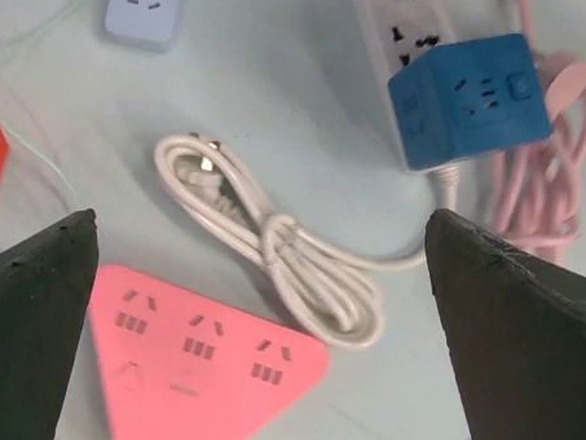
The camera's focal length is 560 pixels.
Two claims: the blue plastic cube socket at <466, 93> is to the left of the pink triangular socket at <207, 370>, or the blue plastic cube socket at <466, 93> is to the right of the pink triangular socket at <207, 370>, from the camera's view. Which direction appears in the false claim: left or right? left
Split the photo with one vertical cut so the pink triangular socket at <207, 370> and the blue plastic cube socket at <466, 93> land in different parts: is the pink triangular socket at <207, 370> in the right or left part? left
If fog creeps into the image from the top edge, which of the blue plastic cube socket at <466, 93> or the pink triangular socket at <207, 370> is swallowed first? the blue plastic cube socket
